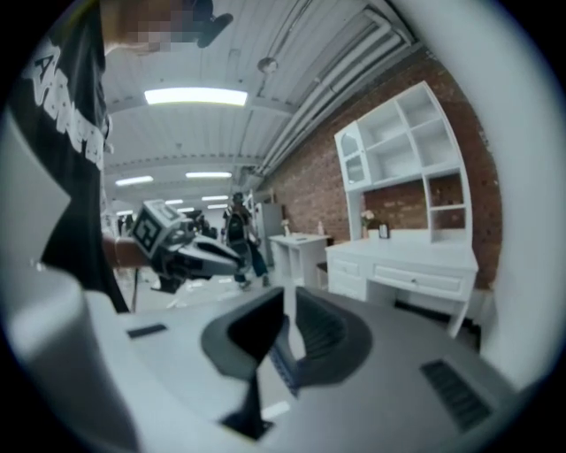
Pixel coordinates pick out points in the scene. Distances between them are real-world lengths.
measured distance point 347,193 to point 252,140: 7.9 feet.
range to point 347,193: 4.1 feet.
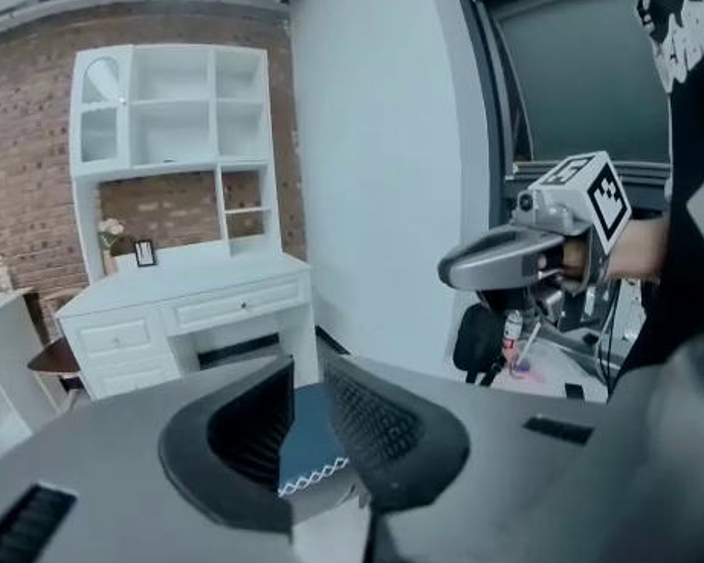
measured distance point 275,272 to point 318,160: 2.6 feet.
range to point 187,80: 2.5 feet.
